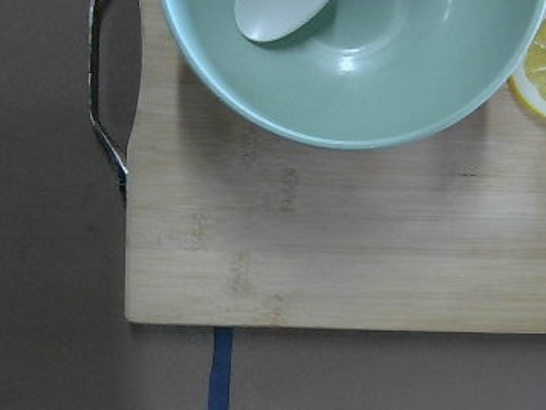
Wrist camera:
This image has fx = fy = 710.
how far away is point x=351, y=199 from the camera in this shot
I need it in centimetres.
The estimated depth of point x=351, y=199 from the camera is 32.1 centimetres.

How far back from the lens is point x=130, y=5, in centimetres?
Point x=130, y=5 sits 32.0 centimetres from the camera.

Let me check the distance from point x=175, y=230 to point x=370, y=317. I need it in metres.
The distance of point x=175, y=230 from point x=370, y=317 is about 0.098 metres.

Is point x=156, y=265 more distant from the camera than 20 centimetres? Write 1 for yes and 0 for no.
1

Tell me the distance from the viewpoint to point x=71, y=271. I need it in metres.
Point x=71, y=271 sits 0.328 metres from the camera.

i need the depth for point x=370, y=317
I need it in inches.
Along the camera's viewing axis, point x=370, y=317 is 12.8 inches out.

